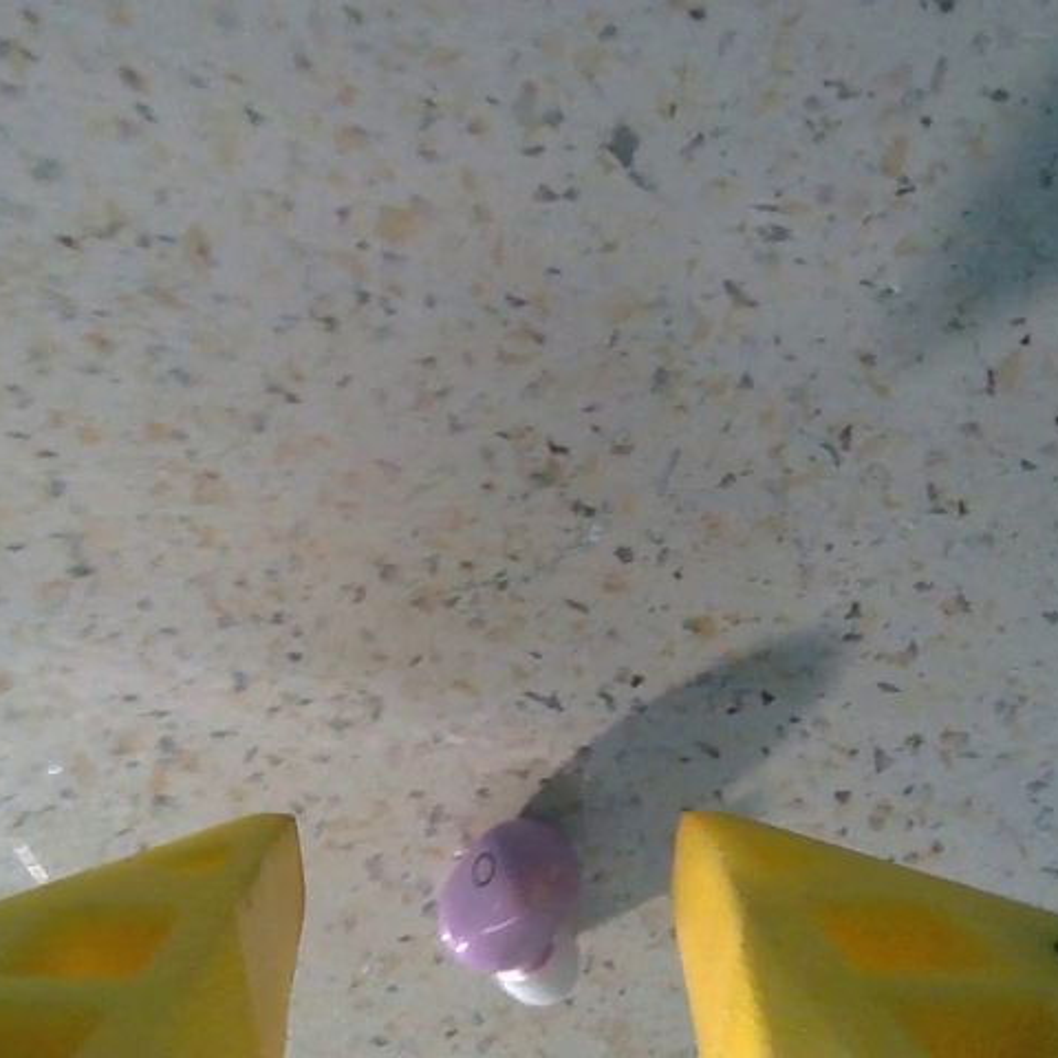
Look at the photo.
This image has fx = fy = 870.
How wide does the hand have to open to take the purple earbud? In inches, please. Number only.
0.7

Camera-to-purple earbud range? In inches, please. Number only.
4.3

